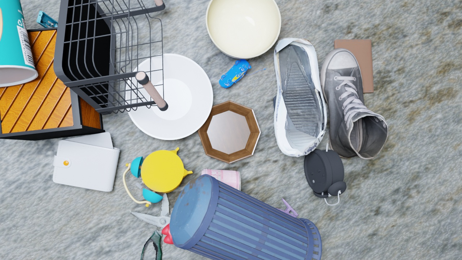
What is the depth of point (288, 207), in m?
0.699
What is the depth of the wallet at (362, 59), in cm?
73.5
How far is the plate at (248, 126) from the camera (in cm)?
69.4
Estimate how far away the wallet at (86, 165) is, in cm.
65.5
